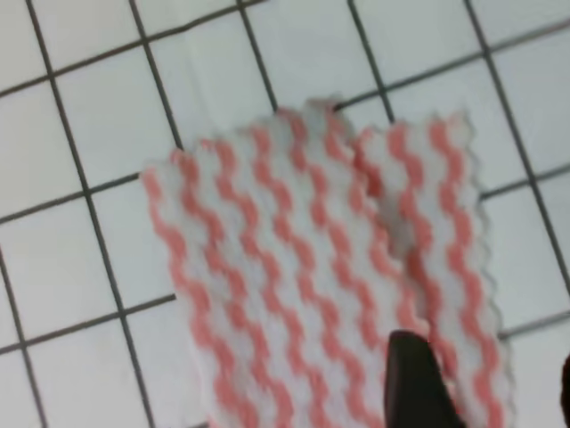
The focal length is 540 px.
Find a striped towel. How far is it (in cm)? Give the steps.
Location: (317, 240)
Edge pixels: (182, 301), (485, 253)
Size in the image = sqrt((485 - 182)**2 + (301 - 253)**2) = 307 px
Physical size ~ 12.7 cm
Depth = focal length * physical size / size in the image = 540 * 12.7 / 307 = 22.3 cm
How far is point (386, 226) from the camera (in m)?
0.227
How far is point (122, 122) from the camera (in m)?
0.227
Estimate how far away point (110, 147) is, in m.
0.228
